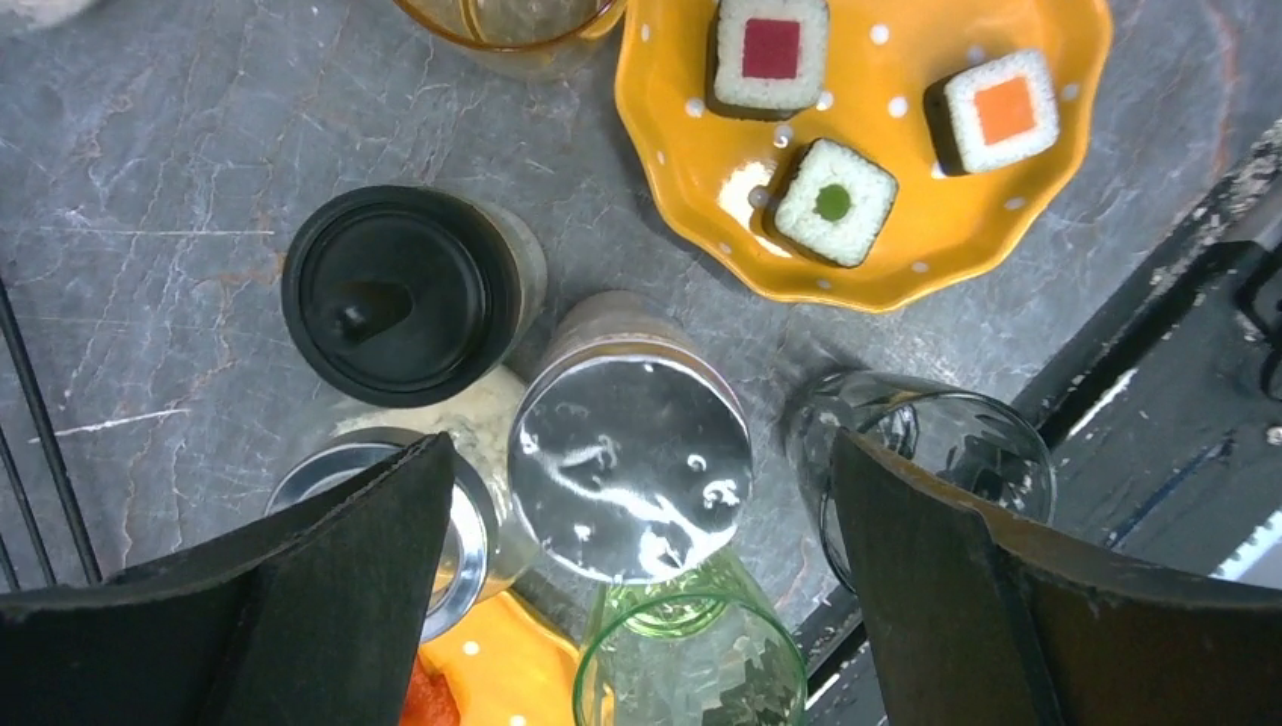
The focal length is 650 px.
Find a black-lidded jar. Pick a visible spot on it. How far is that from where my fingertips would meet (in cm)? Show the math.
Where the fingertips would meet: pixel (641, 449), depth ≈ 14.9 cm
Black-lidded jar: pixel (416, 265), depth ≈ 17.3 cm
Forward = object depth - fingertip depth = 17.3 - 14.9 = 2.4 cm
Right of the fingertips ≈ -6.0 cm
Down from the fingertips ≈ -4.6 cm
Total distance = √(forward² + right² + down²) = √(2.4² + (-6.0)² + (-4.6)²) = 7.9 cm
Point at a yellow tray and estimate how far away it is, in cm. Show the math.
Pixel: (901, 44)
Edges: (640, 155), (1084, 155)
Span in the image = 1084 - 640 = 444 px
True span ≈ 18.1 cm
Distance from the camera = focal length · true span / span in the image = 650 · 18.1 / 444 = 26.5 cm
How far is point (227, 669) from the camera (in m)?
0.07
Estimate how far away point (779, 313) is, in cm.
29.5
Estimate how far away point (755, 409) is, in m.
0.30
